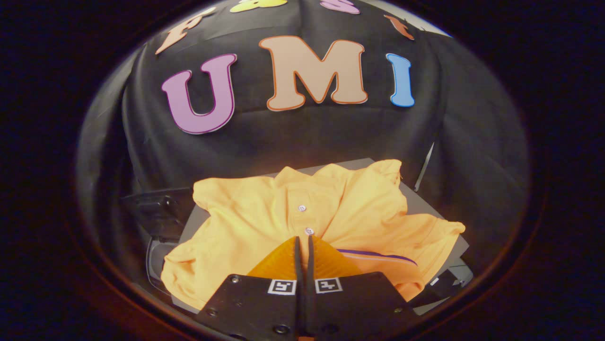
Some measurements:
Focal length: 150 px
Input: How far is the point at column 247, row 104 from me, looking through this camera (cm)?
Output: 40.5 cm
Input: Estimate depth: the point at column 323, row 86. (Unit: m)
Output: 0.398 m
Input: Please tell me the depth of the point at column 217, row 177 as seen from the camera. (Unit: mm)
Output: 528 mm
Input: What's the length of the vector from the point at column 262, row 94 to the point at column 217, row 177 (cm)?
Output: 37.5 cm
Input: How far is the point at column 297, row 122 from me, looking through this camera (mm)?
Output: 469 mm
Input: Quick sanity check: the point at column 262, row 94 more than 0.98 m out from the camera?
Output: no
